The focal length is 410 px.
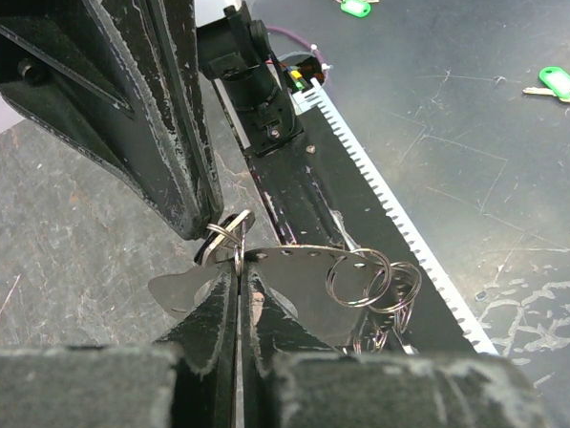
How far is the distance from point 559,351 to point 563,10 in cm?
39.5

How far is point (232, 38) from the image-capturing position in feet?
1.477

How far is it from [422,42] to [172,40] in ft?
1.716

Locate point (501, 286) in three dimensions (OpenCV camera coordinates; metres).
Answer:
(0.194, 0.065, 0.389)

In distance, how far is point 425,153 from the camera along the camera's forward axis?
47.4 centimetres

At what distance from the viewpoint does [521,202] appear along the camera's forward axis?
0.420 meters

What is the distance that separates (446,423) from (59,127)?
0.416 ft

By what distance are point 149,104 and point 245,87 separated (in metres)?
0.442

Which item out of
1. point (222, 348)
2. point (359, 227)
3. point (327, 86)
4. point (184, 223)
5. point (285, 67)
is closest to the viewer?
point (222, 348)

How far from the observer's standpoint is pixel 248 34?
0.450 m

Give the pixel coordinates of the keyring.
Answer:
(239, 253)

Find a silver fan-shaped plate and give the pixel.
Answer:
(302, 286)

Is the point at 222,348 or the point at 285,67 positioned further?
the point at 285,67

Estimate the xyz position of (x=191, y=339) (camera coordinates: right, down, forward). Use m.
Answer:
(-0.019, 0.025, 0.081)

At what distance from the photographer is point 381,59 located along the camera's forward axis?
1.822ft

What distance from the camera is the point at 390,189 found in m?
0.465

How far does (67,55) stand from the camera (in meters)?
0.107

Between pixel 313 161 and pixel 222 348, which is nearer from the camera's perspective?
pixel 222 348

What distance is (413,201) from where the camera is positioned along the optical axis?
45.0cm
